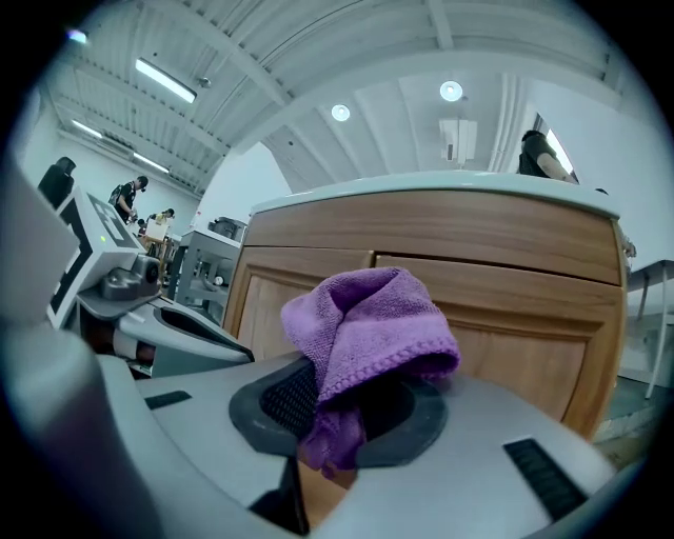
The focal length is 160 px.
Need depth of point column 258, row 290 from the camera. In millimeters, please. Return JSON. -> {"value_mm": 244}
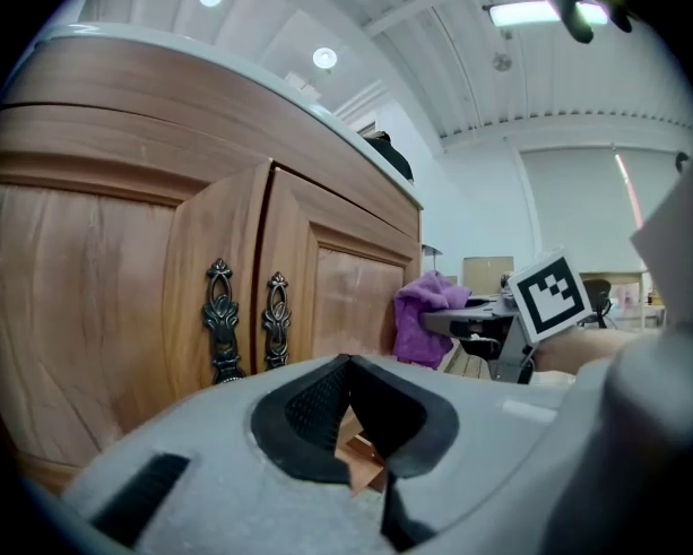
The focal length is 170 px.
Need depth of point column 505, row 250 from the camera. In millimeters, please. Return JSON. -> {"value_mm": 1601}
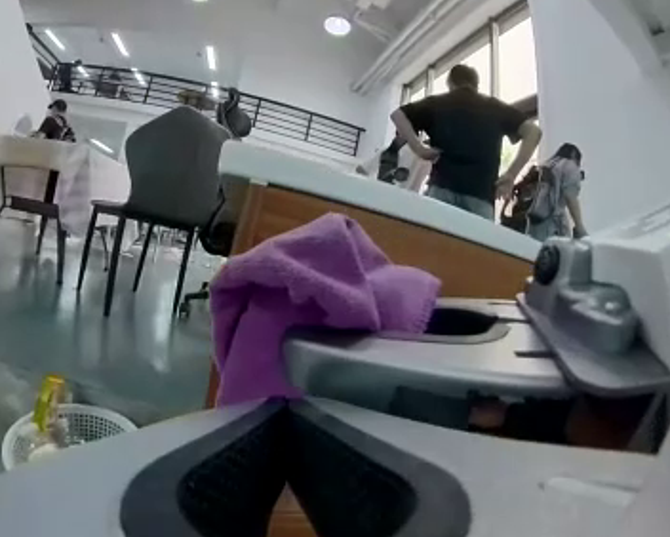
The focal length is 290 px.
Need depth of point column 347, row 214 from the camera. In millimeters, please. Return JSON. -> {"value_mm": 222}
